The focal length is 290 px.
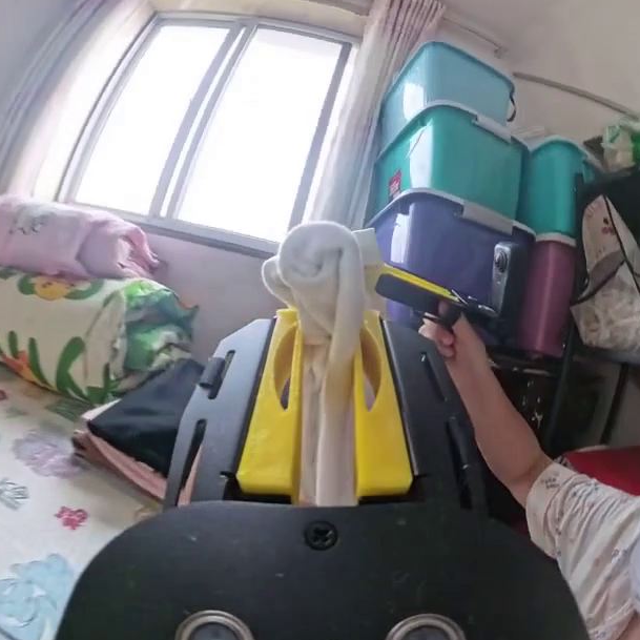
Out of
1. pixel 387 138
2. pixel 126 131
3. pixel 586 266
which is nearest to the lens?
pixel 586 266

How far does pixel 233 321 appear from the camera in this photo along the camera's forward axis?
155.9 cm

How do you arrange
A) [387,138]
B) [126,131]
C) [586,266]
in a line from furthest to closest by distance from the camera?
[126,131] > [387,138] > [586,266]

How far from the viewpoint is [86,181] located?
1.676 m

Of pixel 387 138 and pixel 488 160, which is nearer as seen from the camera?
pixel 488 160

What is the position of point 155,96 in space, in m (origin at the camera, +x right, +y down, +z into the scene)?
(-1.296, -1.690, 1.652)

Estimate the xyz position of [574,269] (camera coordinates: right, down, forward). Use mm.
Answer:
(948, -177, 837)

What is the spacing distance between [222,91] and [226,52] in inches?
16.98

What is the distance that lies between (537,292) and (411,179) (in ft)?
2.194

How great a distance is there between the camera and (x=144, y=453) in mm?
517

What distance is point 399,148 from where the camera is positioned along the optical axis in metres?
1.152

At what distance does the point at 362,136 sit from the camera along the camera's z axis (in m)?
1.387

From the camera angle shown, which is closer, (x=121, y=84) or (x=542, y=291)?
(x=542, y=291)

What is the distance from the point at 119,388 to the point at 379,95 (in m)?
1.904

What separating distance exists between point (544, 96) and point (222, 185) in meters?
2.466

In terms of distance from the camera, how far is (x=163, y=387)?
700 mm

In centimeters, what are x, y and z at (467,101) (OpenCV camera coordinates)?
(60.5, -90.1, 91.6)

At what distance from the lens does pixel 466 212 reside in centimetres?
87.2

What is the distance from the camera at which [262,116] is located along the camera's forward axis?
176.2cm

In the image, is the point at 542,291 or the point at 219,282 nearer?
the point at 542,291

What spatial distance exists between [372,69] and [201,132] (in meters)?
1.221

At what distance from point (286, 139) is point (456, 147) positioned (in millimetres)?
1313

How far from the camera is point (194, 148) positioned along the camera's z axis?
172.0 centimetres
